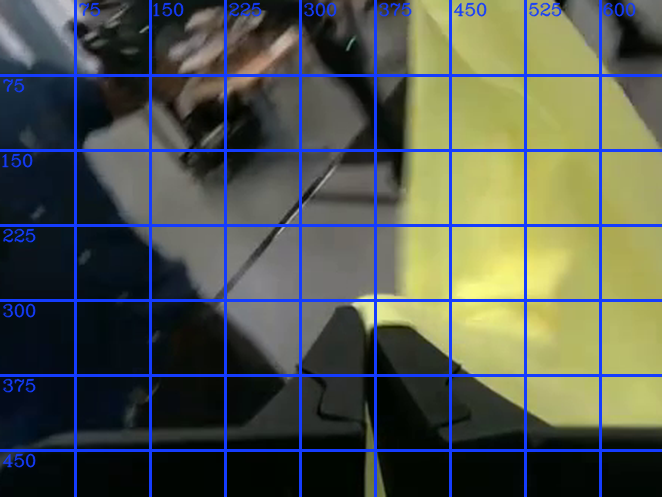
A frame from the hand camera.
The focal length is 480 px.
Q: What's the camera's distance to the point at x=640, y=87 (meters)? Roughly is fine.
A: Approx. 2.3 m
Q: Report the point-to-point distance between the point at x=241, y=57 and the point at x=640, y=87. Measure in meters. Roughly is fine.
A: Approx. 2.2 m
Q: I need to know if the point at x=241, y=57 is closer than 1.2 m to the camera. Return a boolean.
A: False
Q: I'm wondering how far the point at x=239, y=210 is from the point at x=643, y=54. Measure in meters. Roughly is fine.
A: Approx. 2.4 m
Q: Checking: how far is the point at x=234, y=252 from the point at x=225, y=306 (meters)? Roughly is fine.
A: Approx. 0.4 m
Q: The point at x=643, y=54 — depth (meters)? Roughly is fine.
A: Approx. 2.5 m
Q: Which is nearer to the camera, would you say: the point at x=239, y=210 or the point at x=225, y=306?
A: The point at x=225, y=306
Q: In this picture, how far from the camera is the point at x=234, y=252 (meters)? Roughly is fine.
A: Approx. 2.8 m
